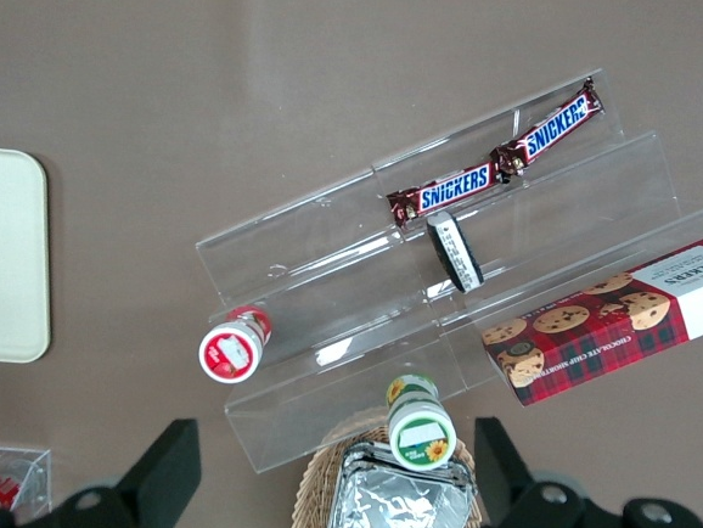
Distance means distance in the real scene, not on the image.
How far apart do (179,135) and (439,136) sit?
0.300 meters

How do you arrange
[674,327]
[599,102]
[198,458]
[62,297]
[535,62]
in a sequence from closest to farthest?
[198,458] → [674,327] → [599,102] → [535,62] → [62,297]

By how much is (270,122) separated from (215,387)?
1.089 ft

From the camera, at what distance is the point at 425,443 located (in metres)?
0.345

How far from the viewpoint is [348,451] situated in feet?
1.827

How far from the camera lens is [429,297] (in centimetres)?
58.6

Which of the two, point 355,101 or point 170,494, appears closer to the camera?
point 170,494

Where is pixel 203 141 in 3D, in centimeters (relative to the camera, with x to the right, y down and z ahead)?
(-17.0, -14.1, 56.5)

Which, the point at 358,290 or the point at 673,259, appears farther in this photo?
the point at 358,290

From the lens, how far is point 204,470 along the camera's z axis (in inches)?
24.99

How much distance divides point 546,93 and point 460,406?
39.7 cm

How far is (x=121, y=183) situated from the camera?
0.573m

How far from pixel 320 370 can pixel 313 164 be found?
235 millimetres

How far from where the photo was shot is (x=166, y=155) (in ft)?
1.862

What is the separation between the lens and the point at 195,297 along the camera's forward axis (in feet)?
1.950

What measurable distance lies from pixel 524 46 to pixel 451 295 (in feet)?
0.977

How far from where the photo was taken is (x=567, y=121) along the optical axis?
48.7 cm

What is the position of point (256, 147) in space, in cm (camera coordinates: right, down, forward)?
(-11.1, -13.5, 56.5)

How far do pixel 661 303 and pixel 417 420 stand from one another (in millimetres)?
202

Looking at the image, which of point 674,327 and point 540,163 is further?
point 540,163

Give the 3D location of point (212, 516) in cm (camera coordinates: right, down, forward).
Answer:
(-18.1, 32.9, 64.7)

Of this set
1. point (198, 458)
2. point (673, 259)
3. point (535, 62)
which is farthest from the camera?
point (535, 62)

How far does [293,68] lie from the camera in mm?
552
